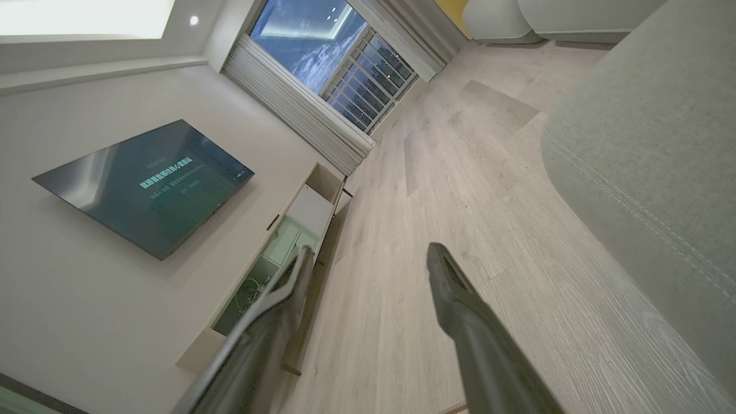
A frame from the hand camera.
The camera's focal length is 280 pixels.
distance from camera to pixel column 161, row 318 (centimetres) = 136
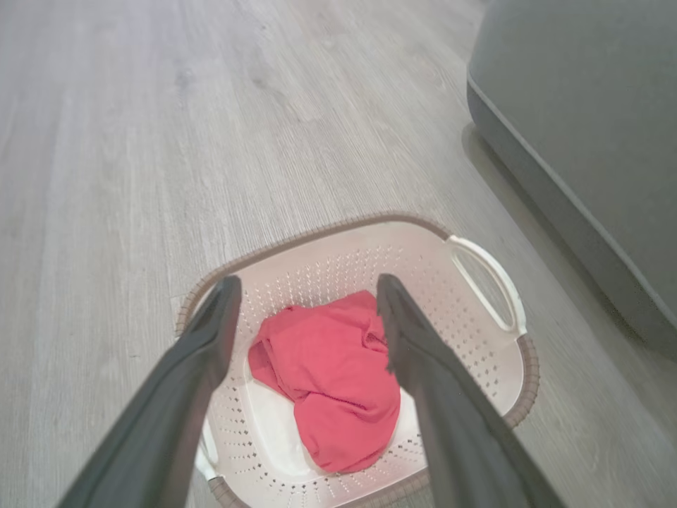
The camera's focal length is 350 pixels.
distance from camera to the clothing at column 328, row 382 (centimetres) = 38
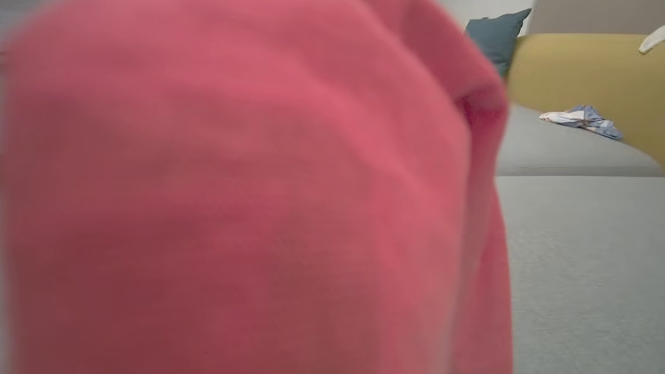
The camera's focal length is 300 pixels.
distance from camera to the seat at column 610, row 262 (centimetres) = 32
